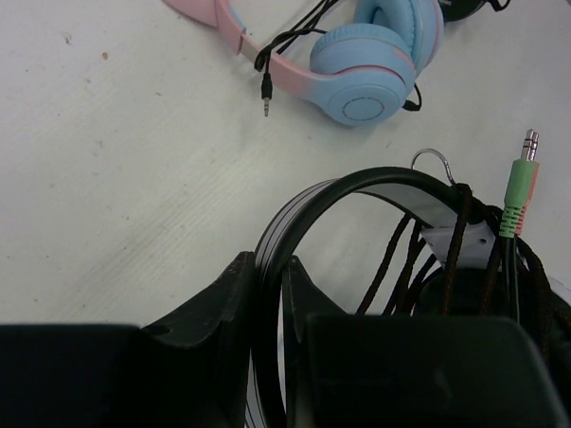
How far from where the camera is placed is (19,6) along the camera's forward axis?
0.263 metres

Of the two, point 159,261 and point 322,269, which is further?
point 322,269

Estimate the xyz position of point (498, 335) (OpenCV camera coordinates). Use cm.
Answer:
(1.9, 1.1, 3.3)

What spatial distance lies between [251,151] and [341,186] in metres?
0.173

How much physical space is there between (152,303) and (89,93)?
0.522 feet

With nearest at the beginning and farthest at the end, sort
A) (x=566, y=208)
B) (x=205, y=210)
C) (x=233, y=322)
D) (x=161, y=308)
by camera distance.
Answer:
(x=233, y=322) < (x=161, y=308) < (x=205, y=210) < (x=566, y=208)

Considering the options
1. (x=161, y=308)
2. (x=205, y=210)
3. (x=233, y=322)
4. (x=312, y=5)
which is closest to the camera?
(x=233, y=322)

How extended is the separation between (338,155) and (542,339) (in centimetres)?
21.4

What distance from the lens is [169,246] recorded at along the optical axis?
266 mm

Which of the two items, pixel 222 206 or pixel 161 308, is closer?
pixel 161 308

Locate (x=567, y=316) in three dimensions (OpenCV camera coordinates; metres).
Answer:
(0.121, 0.044, 0.157)

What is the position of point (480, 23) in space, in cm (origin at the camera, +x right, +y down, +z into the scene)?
(22.9, -22.4, 43.6)

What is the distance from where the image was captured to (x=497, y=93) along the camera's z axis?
1.384 feet

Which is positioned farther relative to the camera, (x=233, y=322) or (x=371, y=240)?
(x=371, y=240)

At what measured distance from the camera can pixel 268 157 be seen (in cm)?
30.7

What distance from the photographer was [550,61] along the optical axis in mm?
469

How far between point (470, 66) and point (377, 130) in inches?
6.31

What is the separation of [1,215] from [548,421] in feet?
0.947

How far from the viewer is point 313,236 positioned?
0.307 meters

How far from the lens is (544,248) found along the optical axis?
1.306 ft

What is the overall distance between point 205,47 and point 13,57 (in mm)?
137

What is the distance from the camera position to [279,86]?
0.300 m

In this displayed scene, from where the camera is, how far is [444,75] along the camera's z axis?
39.8 centimetres
